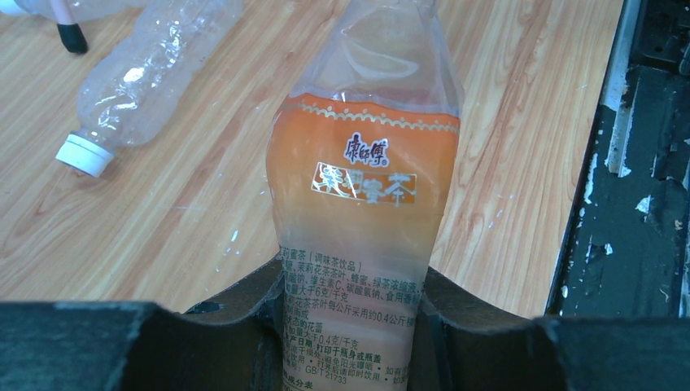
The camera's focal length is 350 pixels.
more distant of the surface at (373, 327) / the surface at (495, 130) ... the surface at (495, 130)
depth order the surface at (322, 68) vs the surface at (127, 238) - farther ... the surface at (127, 238)
the surface at (339, 43) distance from viewpoint ... 93 millimetres
the surface at (27, 198) camera distance ... 288 millimetres
direct distance the surface at (127, 238)–the surface at (522, 126) ... 315 millimetres
